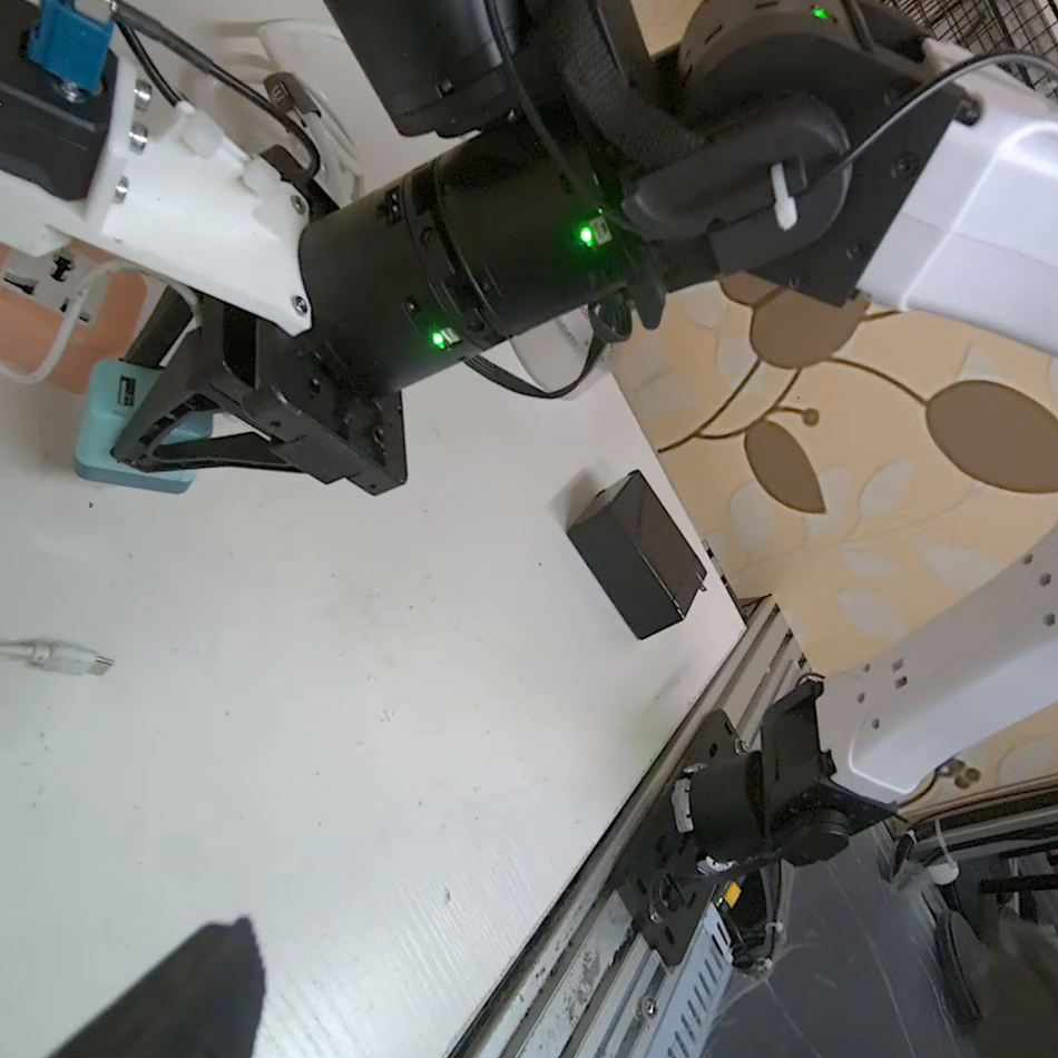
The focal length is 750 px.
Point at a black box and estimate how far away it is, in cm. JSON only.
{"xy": [642, 559], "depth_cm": 54.6}
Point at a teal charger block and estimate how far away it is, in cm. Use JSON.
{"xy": [123, 383], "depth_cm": 28.9}
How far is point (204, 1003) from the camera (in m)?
0.082
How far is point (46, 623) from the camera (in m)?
0.283
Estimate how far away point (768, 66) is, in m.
0.199
